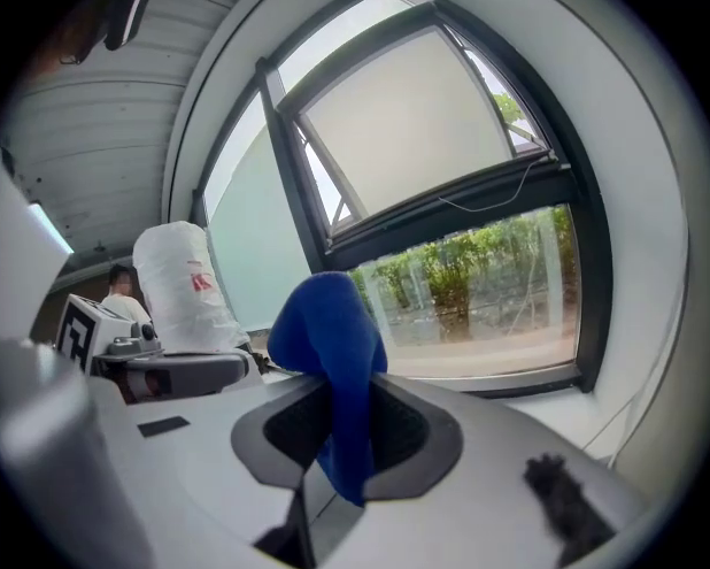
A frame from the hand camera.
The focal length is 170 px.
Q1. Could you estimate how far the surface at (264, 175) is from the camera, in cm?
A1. Somewhere near 87.9 cm.

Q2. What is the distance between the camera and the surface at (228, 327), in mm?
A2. The camera is 486 mm from the surface at (228, 327).

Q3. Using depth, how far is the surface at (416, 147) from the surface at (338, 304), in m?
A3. I'd say 0.786 m.

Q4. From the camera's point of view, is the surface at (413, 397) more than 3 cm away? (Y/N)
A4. Y

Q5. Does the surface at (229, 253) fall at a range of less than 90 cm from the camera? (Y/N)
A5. N

